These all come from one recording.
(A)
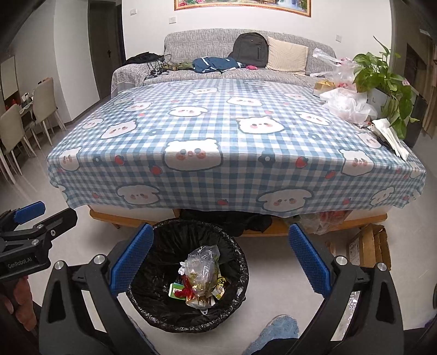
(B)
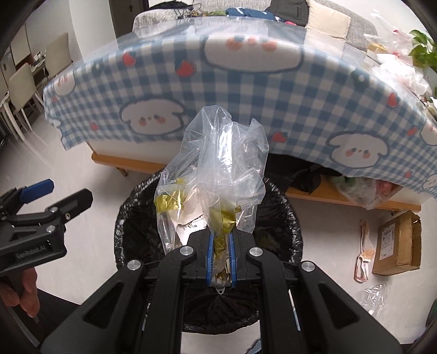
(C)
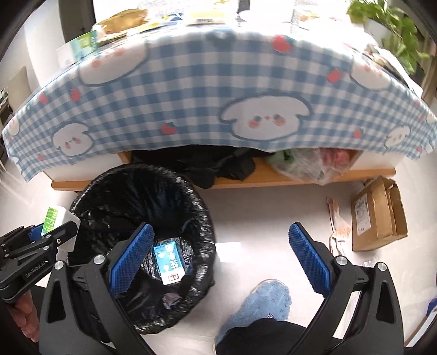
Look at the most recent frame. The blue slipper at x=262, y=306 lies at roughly thirty-three centimetres from the camera.
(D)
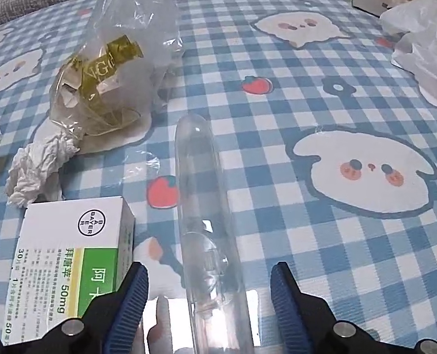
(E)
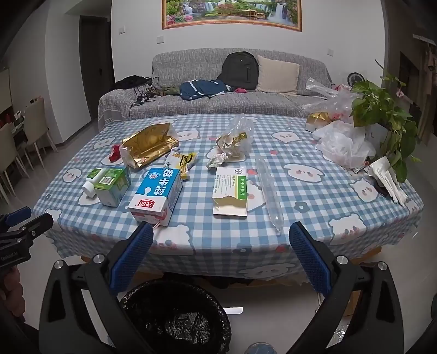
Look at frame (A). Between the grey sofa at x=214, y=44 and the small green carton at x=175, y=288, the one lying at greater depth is the grey sofa.
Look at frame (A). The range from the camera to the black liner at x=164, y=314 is twenty-seven centimetres.
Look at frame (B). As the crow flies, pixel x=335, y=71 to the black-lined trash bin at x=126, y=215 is thirty-four centimetres.
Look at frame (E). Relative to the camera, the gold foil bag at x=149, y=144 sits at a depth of forty-three centimetres.
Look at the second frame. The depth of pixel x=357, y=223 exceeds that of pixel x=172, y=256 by thirty-nine centimetres.
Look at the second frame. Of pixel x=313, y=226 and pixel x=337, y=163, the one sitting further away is pixel x=313, y=226.
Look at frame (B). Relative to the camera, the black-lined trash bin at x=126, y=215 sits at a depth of twenty-three centimetres.
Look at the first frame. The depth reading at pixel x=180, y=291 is forty-one centimetres.
